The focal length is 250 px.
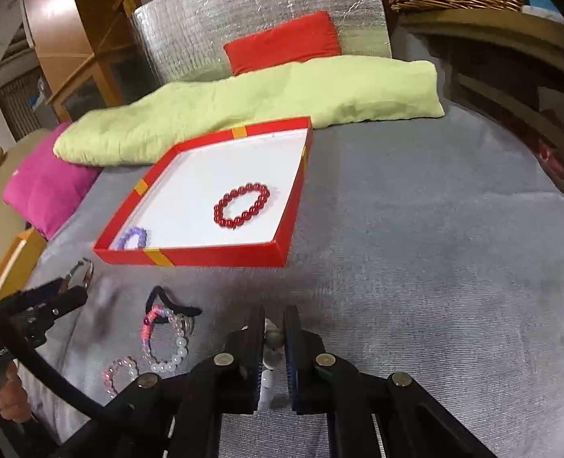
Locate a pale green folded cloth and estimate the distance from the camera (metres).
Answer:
(250,100), 0.414 metres

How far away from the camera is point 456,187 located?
0.740ft

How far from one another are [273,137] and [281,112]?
57mm

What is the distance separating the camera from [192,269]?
223 millimetres

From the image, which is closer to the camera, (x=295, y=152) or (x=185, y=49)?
(x=295, y=152)

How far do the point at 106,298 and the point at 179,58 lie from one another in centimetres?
102.9

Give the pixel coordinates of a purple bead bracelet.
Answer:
(128, 235)

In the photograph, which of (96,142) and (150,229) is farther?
(96,142)

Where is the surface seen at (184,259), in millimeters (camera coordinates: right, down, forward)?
(-92, 28, 219)

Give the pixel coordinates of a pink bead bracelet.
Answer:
(119, 374)

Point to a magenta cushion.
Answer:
(44, 188)

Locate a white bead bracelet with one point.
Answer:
(267, 381)

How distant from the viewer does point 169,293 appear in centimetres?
20.8

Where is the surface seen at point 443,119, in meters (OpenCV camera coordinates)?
(0.294, -0.204, 0.349)

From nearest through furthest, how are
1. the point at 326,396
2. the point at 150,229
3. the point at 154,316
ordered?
the point at 326,396, the point at 154,316, the point at 150,229

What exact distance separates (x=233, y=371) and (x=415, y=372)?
0.118 metres

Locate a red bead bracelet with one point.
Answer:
(242,206)

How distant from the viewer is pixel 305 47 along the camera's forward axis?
679mm

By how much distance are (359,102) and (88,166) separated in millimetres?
660

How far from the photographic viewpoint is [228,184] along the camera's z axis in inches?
12.24

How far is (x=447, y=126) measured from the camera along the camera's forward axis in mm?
328

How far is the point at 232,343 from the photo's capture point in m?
0.085

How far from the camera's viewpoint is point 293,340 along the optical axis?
86 millimetres
